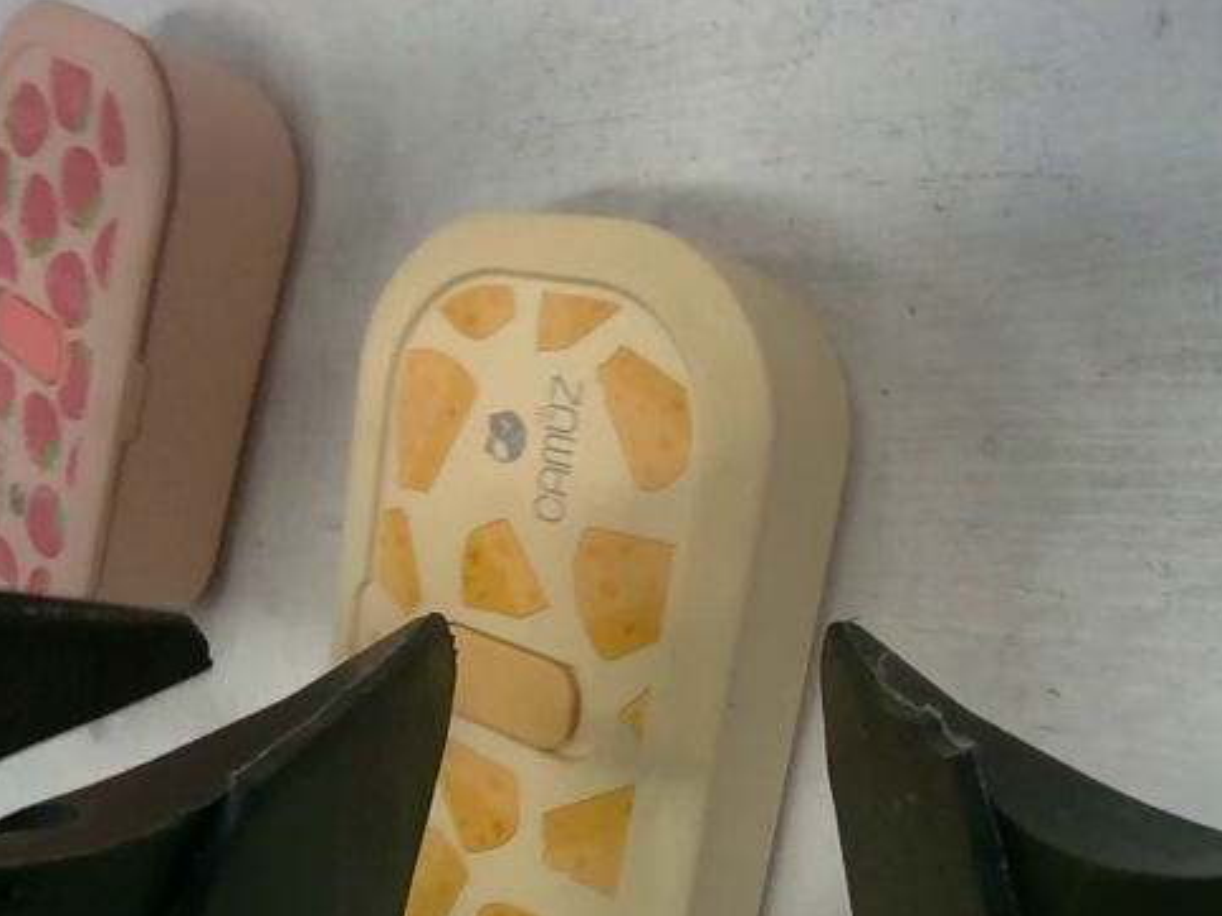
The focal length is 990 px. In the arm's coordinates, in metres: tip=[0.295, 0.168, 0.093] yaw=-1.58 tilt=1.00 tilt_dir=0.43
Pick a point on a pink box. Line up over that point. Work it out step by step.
Pink box: pixel (82, 294)
Spot straight below the gripper: (740, 627)
Error right in the image ~ -0.207 m
Error up in the image ~ 0.081 m
Image right, in the arm's axes = (cos(yaw), sin(yaw)) = (cos(-1.58), sin(-1.58)) = (-0.009, -1.000)
Image up, in the arm's axes = (-sin(yaw), cos(yaw)) = (1.000, -0.009)
Move = error right * image right + error up * image up = -0.207 * (-0.009, -1.000) + 0.081 * (1.000, -0.009) = (0.083, 0.206) m
New position = tip + move = (0.295, 0.168) + (0.083, 0.206) = (0.378, 0.374) m
Distance to move = sqrt(0.083**2 + 0.206**2) = 0.222 m
Lined up before moving (within 0.02 m)? 0.222 >= 0.02, so no
